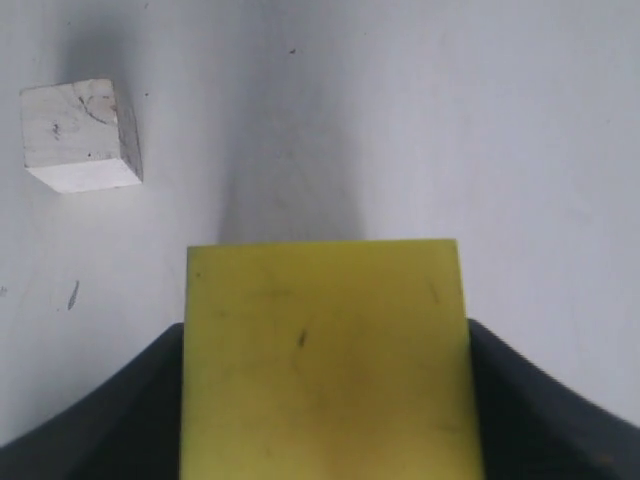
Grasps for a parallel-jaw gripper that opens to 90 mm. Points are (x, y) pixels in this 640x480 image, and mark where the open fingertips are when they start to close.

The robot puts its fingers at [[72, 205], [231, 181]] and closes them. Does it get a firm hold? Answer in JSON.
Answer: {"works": false, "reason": "finger_hits_object"}

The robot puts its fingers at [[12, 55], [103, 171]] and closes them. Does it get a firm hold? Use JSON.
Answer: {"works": false, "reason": "finger_hits_object"}

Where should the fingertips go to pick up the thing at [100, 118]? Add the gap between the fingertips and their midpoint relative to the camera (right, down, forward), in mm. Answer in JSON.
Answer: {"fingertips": [[81, 75], [103, 228]], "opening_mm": 85, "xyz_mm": [-114, -36, 251]}

